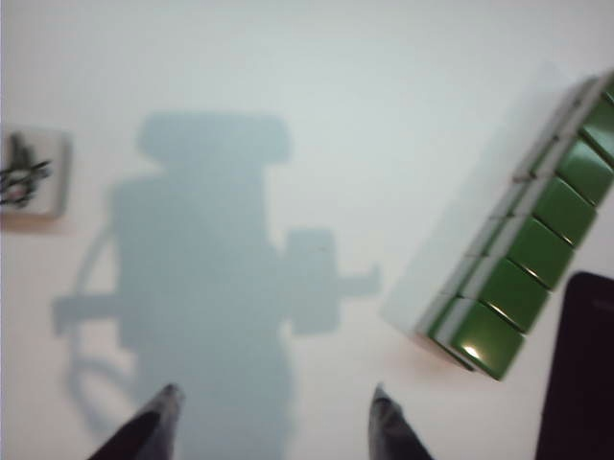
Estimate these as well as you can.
Q1. To grasp the tile at 497,283, what opening width is needed?
A1. It's about 3.2 centimeters across.

Q2. In this picture, how far from the camera is the tile at 497,283?
A2. 27.3 centimeters or so.

